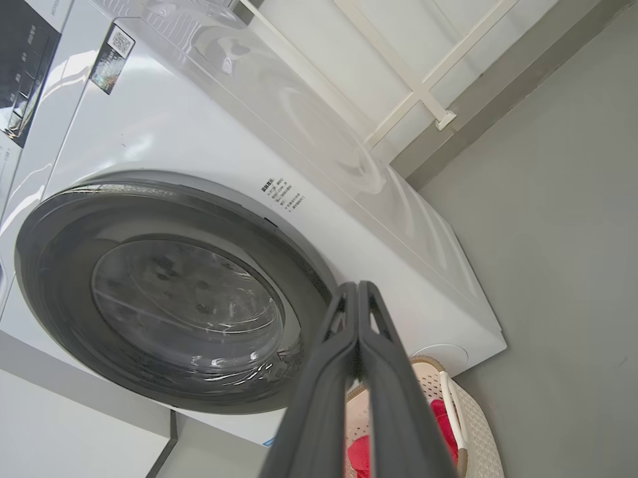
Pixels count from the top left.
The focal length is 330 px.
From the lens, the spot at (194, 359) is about 60.0 centimeters away.
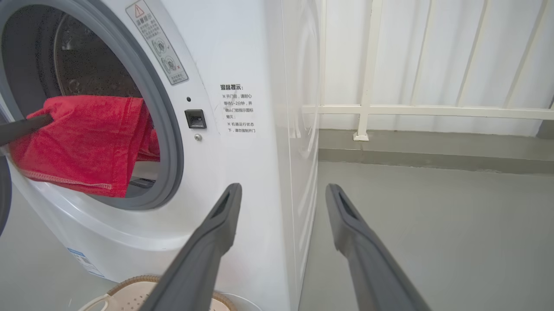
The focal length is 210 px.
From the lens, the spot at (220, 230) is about 8.2 centimeters away.
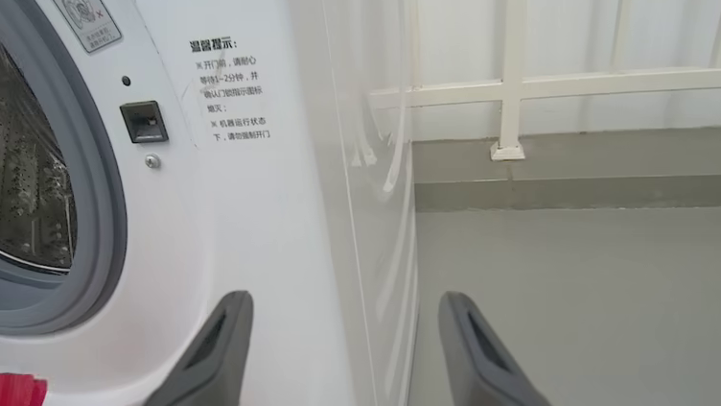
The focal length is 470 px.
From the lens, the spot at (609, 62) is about 113.6 centimeters away.
